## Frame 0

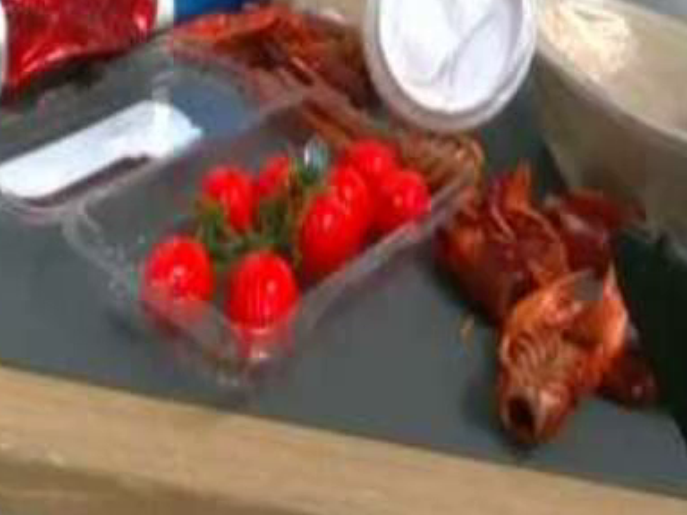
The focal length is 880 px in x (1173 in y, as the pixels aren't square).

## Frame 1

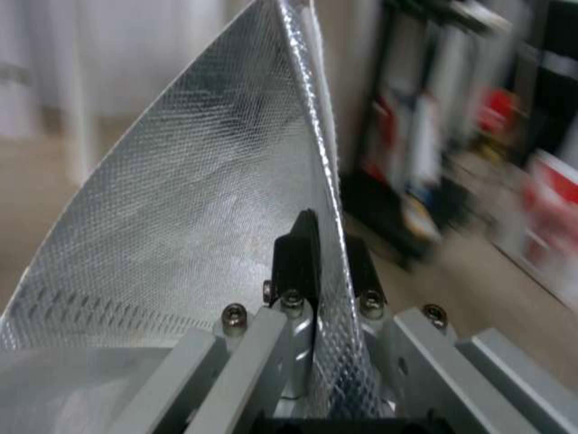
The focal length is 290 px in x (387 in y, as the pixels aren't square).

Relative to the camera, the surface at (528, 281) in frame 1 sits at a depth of 108.4 cm.
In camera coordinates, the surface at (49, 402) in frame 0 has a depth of 27.9 cm.
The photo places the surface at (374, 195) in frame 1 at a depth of 110.6 cm.
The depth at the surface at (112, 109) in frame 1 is 126.7 cm.
